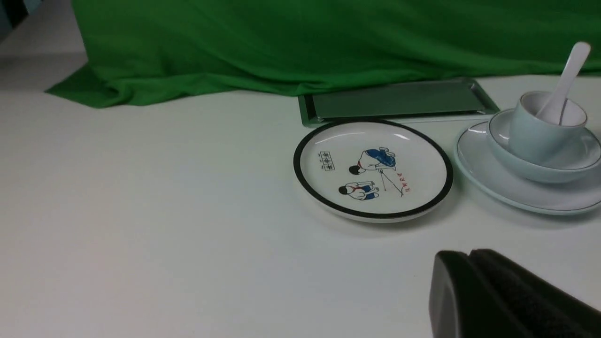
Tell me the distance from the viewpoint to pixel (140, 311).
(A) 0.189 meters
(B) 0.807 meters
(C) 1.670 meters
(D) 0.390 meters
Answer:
(D)
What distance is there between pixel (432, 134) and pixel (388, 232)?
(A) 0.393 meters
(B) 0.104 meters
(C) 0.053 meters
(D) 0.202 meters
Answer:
(D)
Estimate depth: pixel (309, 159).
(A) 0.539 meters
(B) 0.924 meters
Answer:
(A)
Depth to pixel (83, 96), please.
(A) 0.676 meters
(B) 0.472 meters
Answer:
(A)
